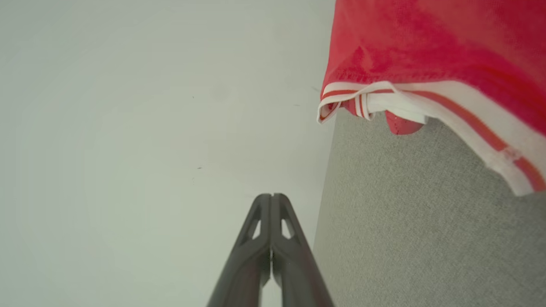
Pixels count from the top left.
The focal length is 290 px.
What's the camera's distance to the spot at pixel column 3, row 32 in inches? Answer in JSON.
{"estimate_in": 18.6}
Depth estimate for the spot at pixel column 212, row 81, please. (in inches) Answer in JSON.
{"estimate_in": 21.6}
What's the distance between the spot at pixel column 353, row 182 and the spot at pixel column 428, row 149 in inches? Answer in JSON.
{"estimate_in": 5.2}
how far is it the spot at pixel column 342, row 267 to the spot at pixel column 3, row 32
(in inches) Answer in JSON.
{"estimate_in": 25.3}
